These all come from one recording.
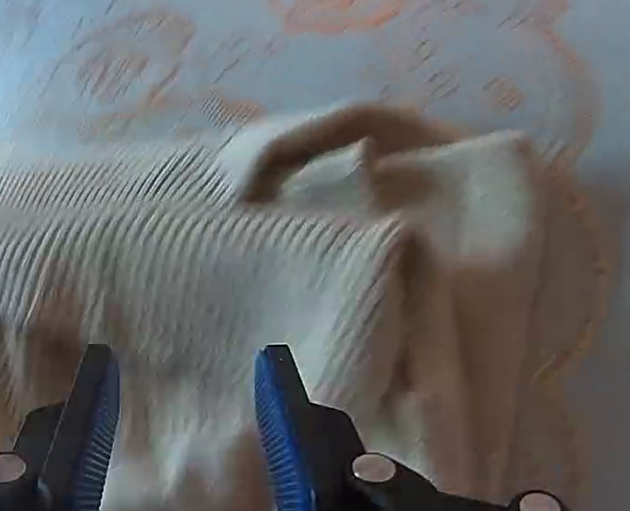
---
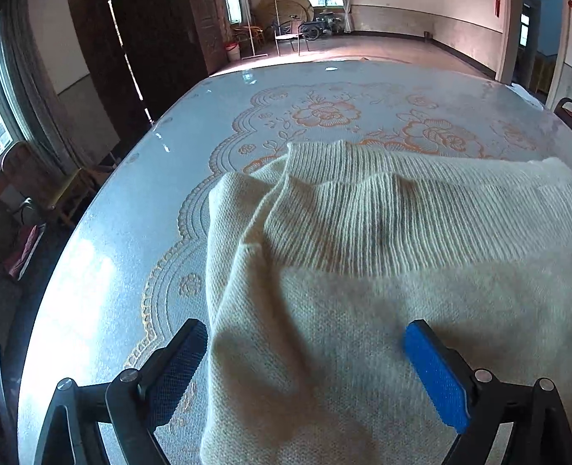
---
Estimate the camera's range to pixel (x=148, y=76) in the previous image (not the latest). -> Depth: 32.5 cm.
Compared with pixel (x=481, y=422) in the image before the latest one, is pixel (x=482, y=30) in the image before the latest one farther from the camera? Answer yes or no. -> yes
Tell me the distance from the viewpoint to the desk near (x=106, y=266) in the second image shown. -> I'd say 21.2 cm.
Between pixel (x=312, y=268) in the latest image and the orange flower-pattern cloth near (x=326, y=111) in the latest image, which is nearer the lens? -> Pixel (x=312, y=268) in the latest image is closer.
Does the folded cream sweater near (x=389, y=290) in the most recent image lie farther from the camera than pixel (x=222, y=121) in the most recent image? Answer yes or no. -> no
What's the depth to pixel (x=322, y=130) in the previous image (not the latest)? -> 22.6 cm from the camera.
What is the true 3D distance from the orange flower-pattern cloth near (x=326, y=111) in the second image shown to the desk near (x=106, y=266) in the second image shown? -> Somewhere around 33.0 cm.
